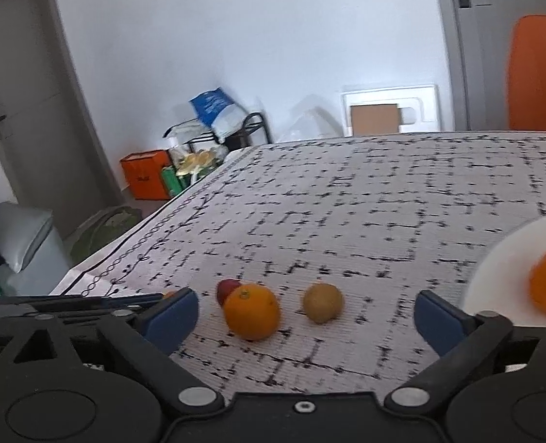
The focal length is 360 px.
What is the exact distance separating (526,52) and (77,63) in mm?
2875

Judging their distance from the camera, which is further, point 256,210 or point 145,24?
point 145,24

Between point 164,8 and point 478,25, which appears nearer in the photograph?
point 478,25

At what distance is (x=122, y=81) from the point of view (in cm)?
226.9

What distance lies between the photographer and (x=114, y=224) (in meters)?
2.374

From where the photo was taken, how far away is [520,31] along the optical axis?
0.494 meters

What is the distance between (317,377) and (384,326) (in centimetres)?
5.3

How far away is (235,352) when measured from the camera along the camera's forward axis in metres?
0.230

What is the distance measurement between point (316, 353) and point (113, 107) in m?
2.715

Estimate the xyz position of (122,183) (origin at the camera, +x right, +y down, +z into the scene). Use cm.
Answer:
(-119.5, -28.6, 268.8)

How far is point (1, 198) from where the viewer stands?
6.087ft

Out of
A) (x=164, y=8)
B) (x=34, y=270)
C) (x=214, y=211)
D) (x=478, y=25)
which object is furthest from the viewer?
(x=164, y=8)

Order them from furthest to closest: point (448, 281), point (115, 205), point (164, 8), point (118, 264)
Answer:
point (115, 205), point (164, 8), point (118, 264), point (448, 281)

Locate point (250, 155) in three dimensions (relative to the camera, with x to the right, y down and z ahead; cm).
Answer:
(-3.7, -10.4, 56.4)

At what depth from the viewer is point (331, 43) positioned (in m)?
1.573

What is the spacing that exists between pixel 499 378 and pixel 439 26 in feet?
5.437

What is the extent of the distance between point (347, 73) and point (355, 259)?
1570 mm

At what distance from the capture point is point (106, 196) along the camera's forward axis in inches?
105.41

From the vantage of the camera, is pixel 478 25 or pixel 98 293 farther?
pixel 478 25

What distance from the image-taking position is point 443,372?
0.062 meters

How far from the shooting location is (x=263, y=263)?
29.9 cm

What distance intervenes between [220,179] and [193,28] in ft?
5.692

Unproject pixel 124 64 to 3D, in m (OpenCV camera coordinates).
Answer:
(-1.048, -1.063, 2.179)
